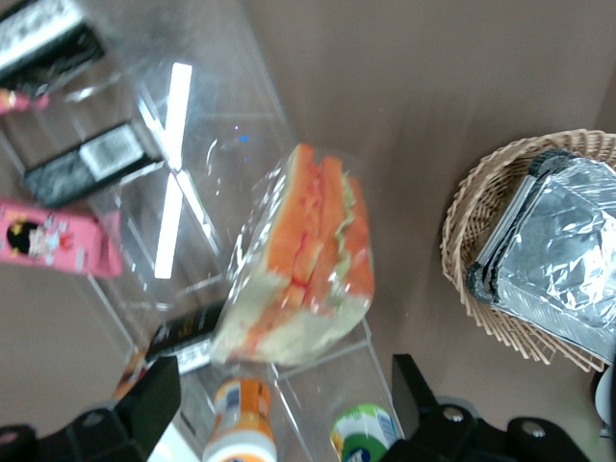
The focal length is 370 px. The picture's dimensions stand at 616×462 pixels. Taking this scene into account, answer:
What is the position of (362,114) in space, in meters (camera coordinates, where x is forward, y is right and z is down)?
(0.372, 0.050, -0.118)

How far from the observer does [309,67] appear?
355 mm

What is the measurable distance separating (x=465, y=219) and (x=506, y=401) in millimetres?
312

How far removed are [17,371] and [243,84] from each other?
0.414m

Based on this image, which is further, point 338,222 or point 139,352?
point 139,352

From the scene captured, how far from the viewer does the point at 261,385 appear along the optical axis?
1.106 ft

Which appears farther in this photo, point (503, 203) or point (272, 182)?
point (503, 203)

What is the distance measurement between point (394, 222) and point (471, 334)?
0.605 ft

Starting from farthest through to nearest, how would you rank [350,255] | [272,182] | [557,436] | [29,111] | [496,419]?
[496,419]
[29,111]
[272,182]
[350,255]
[557,436]

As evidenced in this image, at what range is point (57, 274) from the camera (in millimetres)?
382

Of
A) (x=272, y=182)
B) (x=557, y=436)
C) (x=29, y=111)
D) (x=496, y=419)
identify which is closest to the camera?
(x=557, y=436)

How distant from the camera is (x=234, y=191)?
270 mm

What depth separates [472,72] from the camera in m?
0.373

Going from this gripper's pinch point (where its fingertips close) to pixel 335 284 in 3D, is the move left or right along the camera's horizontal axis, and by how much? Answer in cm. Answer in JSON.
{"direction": "right", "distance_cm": 1.9}

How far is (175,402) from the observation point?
0.136m

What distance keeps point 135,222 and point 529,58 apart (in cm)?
43.5

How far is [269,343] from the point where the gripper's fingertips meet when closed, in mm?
29

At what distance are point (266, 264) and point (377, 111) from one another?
11.07 inches

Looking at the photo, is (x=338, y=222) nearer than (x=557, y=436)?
No

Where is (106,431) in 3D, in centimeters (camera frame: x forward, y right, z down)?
(9.2, -5.1, 5.0)

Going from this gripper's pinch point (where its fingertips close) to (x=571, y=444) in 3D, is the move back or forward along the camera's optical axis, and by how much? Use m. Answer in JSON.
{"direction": "back", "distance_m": 0.070}

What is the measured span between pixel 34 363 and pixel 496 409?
57.4cm

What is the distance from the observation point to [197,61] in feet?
0.702

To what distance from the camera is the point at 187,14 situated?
20.4cm

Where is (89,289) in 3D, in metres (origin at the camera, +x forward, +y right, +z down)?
(0.389, -0.236, 0.061)

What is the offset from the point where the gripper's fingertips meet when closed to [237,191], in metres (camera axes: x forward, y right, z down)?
(0.116, -0.045, -0.083)

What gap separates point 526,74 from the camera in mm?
380
